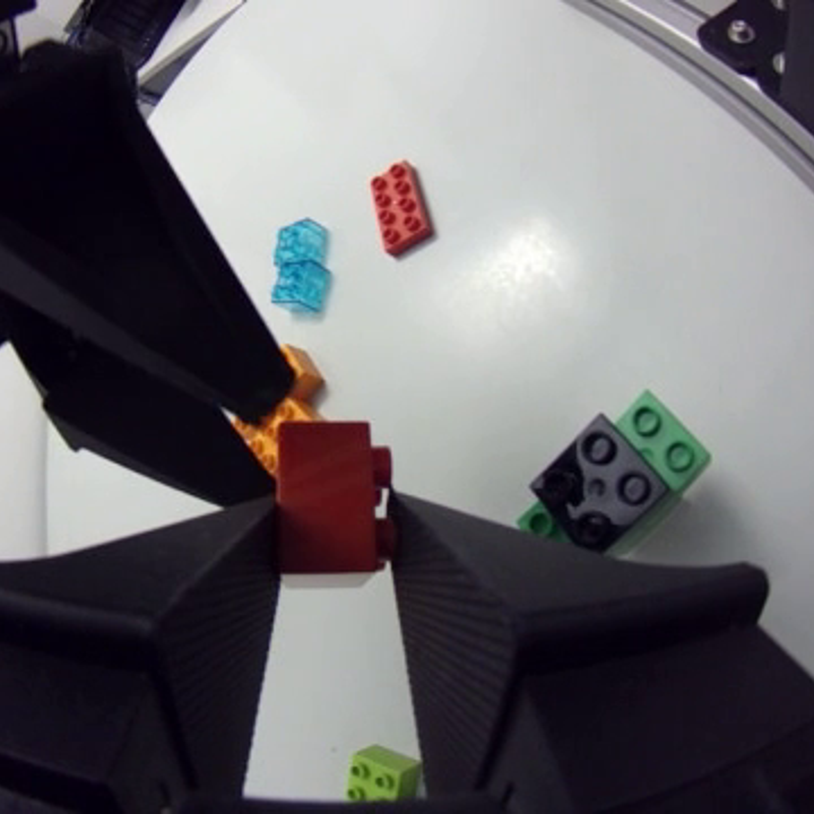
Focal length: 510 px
For the red duplo brick at x=335, y=473, the width is 23 mm.
Measured along its longest side, the red duplo brick at x=335, y=473 is about 34 mm.
From the red duplo brick at x=335, y=473 to the green brick at x=652, y=428 it is 98 mm.
